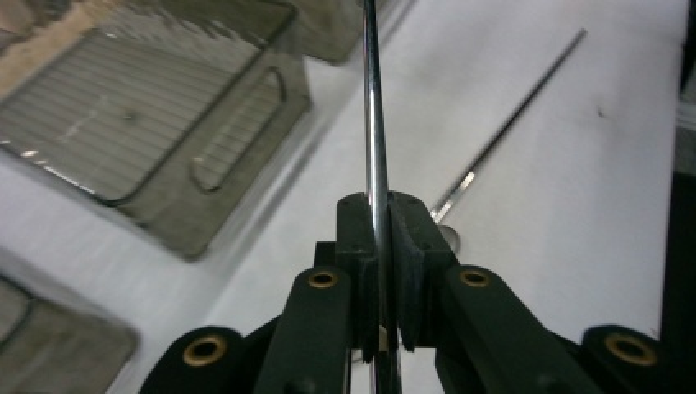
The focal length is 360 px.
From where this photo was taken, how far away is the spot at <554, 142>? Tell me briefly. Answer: The spot at <554, 142> lies at roughly 24.2 centimetres from the camera.
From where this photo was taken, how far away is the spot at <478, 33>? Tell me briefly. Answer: The spot at <478, 33> lies at roughly 30.4 centimetres from the camera.
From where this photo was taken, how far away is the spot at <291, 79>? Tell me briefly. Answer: The spot at <291, 79> lies at roughly 23.4 centimetres from the camera.
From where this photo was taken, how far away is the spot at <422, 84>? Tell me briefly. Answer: The spot at <422, 84> lies at roughly 27.9 centimetres from the camera.
